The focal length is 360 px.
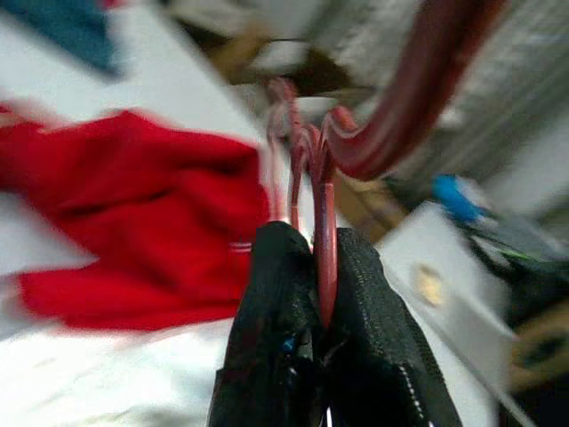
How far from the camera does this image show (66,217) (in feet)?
0.93

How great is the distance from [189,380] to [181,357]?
17mm

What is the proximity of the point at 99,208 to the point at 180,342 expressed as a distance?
119 millimetres

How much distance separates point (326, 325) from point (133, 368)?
0.22 meters

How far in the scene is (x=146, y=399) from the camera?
231 mm

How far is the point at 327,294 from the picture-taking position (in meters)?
0.07

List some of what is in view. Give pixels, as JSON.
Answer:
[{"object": "dark red hanger", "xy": [392, 107]}]

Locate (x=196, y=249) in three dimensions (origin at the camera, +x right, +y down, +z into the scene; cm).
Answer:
(-6.8, 3.0, 27.7)

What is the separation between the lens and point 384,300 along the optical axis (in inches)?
2.56

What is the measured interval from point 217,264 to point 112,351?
90mm

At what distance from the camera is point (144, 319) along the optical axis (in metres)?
0.26

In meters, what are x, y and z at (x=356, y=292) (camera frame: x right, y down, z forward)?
(0.013, 0.015, 0.065)

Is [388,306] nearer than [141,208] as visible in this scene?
Yes

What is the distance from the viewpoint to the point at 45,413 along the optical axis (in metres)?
0.21

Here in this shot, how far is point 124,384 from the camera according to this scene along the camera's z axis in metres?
0.23

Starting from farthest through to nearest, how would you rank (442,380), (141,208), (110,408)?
(141,208)
(110,408)
(442,380)

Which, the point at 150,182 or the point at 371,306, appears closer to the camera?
the point at 371,306

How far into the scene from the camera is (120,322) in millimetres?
249
